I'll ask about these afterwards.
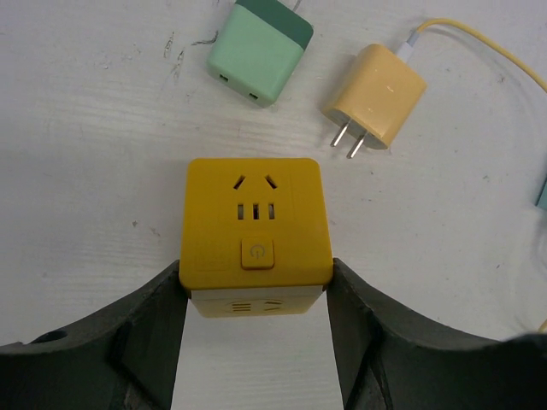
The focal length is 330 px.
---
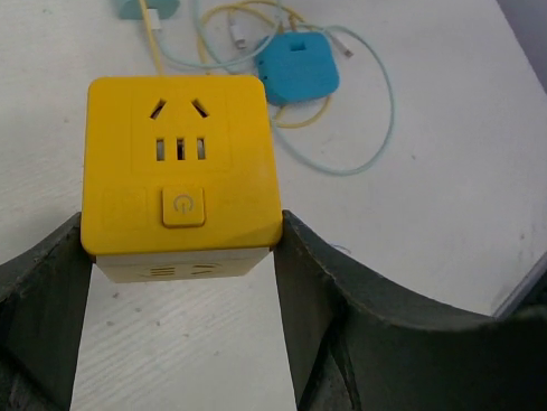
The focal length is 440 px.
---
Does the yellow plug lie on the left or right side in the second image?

Left

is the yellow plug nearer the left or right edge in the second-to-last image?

Right

